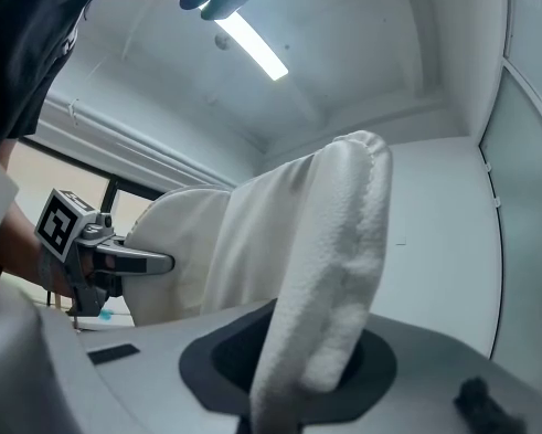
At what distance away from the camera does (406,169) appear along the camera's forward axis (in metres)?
1.468

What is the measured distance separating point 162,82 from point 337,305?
337.7 cm

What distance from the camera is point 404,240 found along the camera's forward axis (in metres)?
1.319

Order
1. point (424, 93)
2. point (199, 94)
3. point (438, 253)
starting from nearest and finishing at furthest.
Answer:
point (438, 253), point (424, 93), point (199, 94)

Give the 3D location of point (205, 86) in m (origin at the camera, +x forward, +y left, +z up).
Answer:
(2.298, 1.127, 2.148)

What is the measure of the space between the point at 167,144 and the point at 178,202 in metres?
2.599

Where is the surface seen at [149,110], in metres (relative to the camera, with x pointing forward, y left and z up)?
(1.929, 1.798, 1.520)

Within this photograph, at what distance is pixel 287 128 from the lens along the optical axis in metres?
3.011

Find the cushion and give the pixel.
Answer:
[321, 268]

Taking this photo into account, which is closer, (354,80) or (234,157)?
(354,80)

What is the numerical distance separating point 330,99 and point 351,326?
3139 millimetres

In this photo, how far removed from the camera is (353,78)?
186.7cm

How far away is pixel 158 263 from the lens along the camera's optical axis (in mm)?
186

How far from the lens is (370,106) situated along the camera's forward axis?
208.3cm

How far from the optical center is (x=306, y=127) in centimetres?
285.5

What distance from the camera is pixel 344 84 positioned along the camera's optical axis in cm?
199.2

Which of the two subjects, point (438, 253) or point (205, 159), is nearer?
point (438, 253)

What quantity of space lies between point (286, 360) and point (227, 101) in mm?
3307
